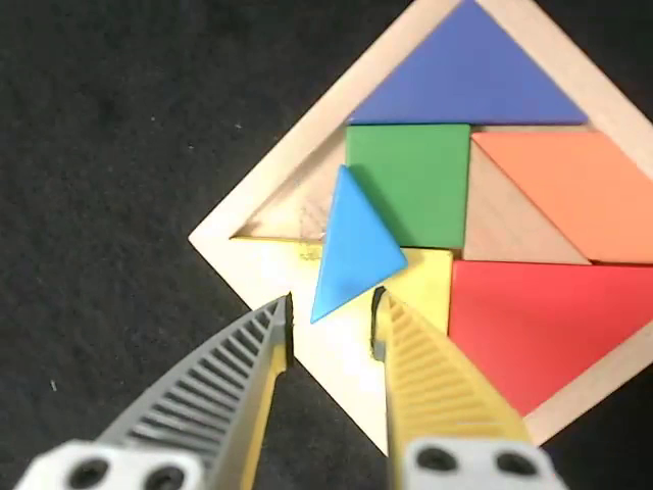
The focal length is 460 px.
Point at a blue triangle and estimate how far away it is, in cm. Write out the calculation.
Position in the image: (353, 244)
Edges: (324, 243), (404, 257)
Size in the image = sqrt((404 - 324)^2 + (257 - 243)^2) = 81 px
Actual size: about 2.4 cm
Depth = focal length * actual size / size in the image = 460 * 2.4 / 81 = 13.6 cm
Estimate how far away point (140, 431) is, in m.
0.081
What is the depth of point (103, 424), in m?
0.174
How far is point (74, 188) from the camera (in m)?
0.165
